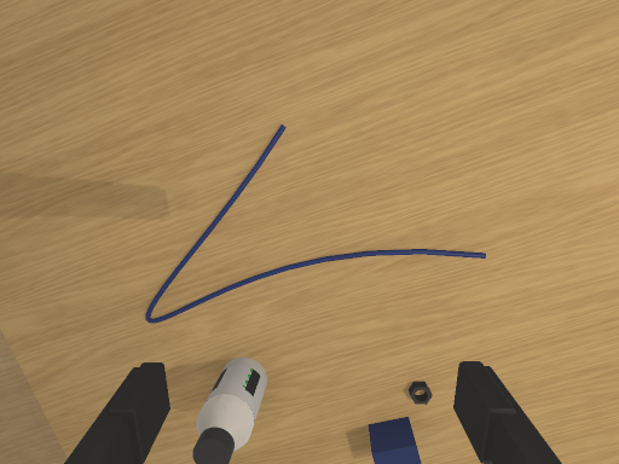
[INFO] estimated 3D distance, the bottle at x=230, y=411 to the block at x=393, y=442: 164mm
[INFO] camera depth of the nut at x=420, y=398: 375mm
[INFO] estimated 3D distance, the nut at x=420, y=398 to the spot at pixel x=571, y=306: 170mm
